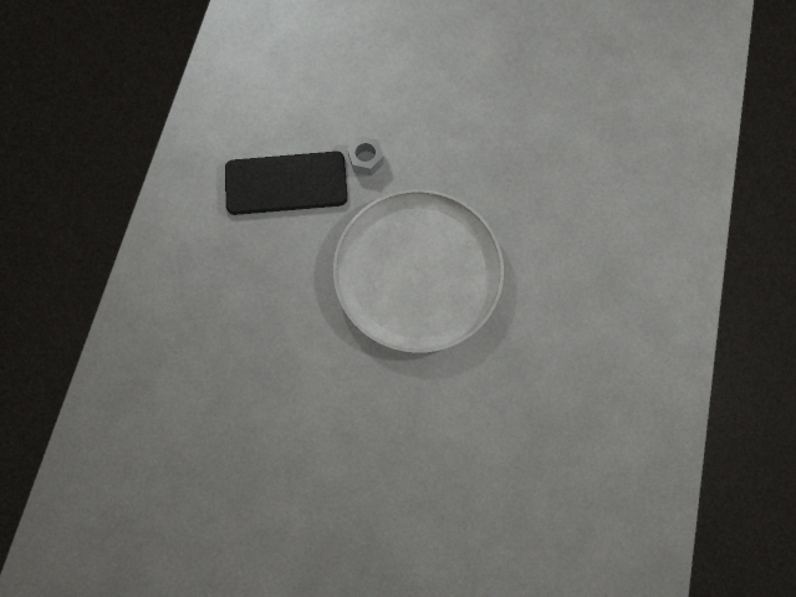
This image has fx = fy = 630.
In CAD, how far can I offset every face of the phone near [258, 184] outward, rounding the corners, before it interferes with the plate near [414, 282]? ~2.6 centimetres.
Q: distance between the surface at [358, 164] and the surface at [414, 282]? ~15.7 centimetres.
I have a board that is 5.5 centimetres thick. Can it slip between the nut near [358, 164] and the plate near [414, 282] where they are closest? No.
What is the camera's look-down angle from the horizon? ~75 degrees.
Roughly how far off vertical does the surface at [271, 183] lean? ~90 degrees.
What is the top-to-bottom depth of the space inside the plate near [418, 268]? ~1.2 centimetres.
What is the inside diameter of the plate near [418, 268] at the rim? ~18.8 centimetres.
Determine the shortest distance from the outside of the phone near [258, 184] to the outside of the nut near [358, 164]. ~0.6 centimetres.
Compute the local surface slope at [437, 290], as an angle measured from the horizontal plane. ~0 degrees.
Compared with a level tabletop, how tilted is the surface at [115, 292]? ~0 degrees.
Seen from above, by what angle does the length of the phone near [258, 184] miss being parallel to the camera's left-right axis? ~5 degrees.
